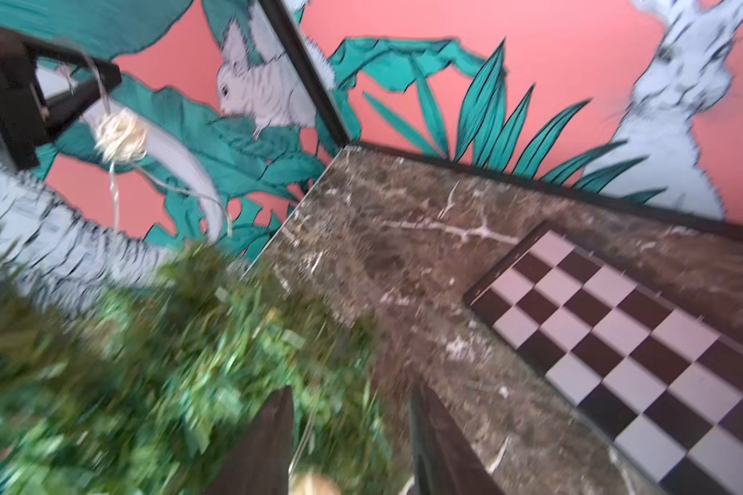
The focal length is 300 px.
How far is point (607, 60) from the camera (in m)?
0.309
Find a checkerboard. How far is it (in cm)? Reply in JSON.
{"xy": [672, 390], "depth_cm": 26.0}
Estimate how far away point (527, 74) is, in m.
0.369
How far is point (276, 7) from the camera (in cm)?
52.3
